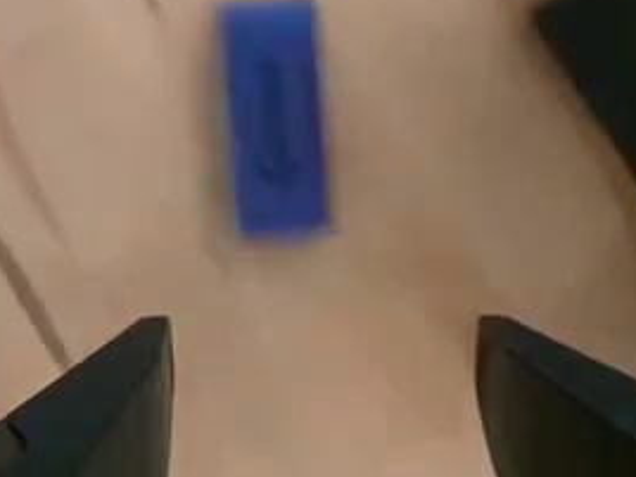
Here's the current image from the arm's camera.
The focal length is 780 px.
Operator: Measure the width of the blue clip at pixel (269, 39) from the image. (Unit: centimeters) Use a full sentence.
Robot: Edge to edge, the blue clip at pixel (269, 39) spans 2.1 centimeters.
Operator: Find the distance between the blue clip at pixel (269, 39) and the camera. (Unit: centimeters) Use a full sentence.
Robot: The camera is separated from the blue clip at pixel (269, 39) by 17.7 centimeters.
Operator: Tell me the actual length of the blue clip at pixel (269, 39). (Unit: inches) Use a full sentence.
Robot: At full length, the blue clip at pixel (269, 39) measures close to 2.1 inches.
